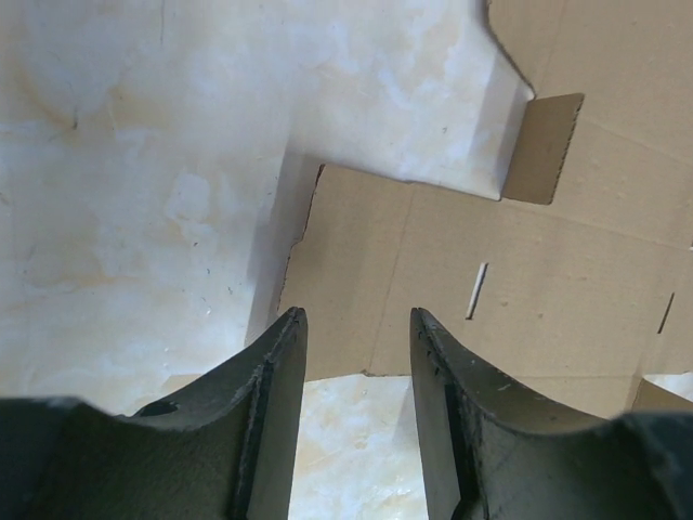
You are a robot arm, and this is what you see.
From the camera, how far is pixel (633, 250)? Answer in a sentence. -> Pixel (633, 250) sits about 27.9 centimeters away.
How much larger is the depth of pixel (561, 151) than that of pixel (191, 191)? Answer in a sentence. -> My estimate is 2.7 centimeters.
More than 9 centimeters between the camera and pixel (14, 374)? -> yes
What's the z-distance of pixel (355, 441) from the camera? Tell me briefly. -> 22.6 centimeters or so.
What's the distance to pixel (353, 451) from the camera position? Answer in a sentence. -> Its depth is about 22.7 centimeters.
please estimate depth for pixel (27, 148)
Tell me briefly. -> 14.0 centimeters from the camera.
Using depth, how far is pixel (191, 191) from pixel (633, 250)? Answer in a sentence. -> They're about 25.8 centimeters apart.
